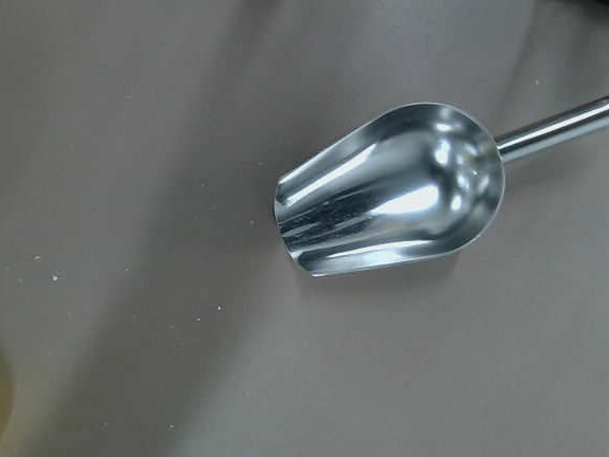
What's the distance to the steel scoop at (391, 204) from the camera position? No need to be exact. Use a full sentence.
The distance from the camera to the steel scoop at (391, 204) is 318 millimeters.
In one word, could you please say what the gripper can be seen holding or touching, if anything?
Nothing
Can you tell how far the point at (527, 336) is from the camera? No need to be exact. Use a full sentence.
Along the camera's viewing axis, the point at (527, 336) is 337 millimeters out.
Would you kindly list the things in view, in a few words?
A shiny metal scoop on a grey-brown surface, a yellowish edge at the lower left, and a dark edge at the upper right
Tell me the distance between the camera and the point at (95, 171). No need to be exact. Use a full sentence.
The point at (95, 171) appears at a camera distance of 346 millimeters.
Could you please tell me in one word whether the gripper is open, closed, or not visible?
Unclear
